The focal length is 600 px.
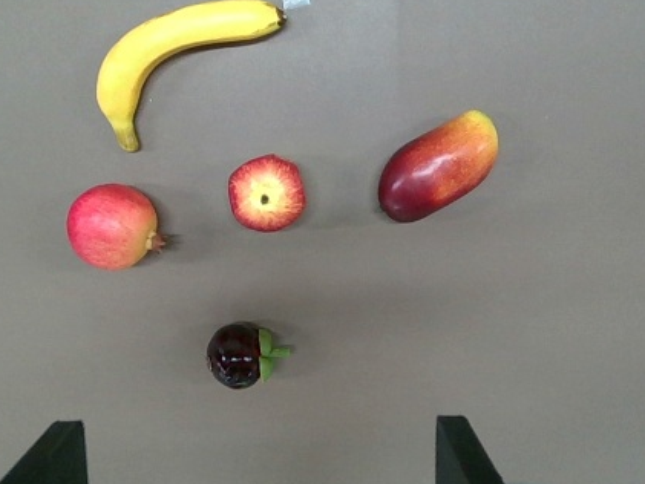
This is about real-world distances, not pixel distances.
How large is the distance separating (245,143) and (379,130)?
0.409 feet

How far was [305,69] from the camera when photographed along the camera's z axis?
53.4 centimetres

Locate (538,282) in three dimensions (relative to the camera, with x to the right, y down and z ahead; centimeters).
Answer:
(20.9, 3.9, 58.6)

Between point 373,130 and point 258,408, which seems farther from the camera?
point 258,408

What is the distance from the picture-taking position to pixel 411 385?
0.612m

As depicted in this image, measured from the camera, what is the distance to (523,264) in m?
0.582

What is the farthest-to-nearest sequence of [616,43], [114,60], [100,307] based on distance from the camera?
[100,307] → [616,43] → [114,60]

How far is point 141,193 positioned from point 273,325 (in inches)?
7.17

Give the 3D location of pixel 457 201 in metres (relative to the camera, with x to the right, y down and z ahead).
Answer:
(0.127, -0.039, 0.565)

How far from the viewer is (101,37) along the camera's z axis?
0.523 metres

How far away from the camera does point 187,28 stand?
1.619 feet

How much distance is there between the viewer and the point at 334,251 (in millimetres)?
577

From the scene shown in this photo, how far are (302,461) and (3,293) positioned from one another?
0.350 meters

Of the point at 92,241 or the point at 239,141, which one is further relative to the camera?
the point at 239,141

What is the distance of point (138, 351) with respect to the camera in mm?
601

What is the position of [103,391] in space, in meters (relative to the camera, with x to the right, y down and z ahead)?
(-0.226, 0.153, 0.611)

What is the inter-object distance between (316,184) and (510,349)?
0.256 metres

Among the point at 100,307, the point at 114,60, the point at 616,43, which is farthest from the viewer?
the point at 100,307

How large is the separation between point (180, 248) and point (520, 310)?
0.338 meters

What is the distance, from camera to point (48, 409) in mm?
616

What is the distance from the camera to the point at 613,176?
0.561 meters

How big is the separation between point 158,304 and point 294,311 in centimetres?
13.5

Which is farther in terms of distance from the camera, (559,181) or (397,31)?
(559,181)
